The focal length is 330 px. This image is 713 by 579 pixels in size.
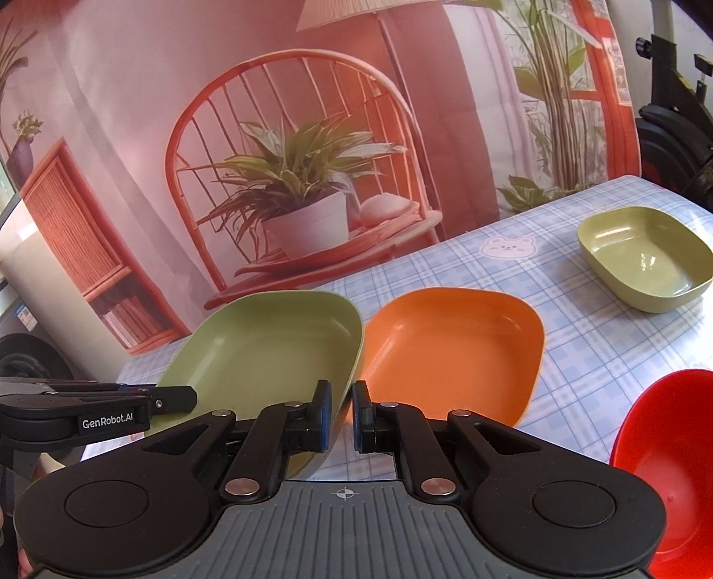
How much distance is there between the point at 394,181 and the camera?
0.516 m

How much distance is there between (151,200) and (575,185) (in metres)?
0.801

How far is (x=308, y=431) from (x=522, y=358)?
194 millimetres

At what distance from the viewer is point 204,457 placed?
0.215ft

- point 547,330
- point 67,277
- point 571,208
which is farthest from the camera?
point 67,277

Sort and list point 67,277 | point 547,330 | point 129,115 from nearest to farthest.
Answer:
point 547,330
point 129,115
point 67,277

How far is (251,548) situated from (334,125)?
51.6 cm

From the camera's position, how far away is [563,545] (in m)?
0.034

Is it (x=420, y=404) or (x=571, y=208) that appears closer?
(x=420, y=404)

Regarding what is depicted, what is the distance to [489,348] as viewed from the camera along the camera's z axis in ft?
0.808

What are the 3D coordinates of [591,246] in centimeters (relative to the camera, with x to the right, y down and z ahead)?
(25.5, -6.6, 26.5)

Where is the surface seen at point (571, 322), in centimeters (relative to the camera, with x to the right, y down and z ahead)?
(19.6, 0.9, 23.5)

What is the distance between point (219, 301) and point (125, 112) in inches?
15.81

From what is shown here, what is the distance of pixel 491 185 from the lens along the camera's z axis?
0.527 m

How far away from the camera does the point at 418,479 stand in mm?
58

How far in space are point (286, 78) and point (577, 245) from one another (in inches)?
17.50

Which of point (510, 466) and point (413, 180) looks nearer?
point (510, 466)

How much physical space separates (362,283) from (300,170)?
22.0 cm

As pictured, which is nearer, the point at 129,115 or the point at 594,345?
the point at 594,345

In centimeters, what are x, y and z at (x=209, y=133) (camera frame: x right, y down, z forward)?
(-20.2, -27.3, 43.3)

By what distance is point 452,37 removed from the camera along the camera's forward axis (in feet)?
1.193

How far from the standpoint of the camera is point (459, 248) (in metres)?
0.387

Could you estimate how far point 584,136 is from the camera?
1.474 ft
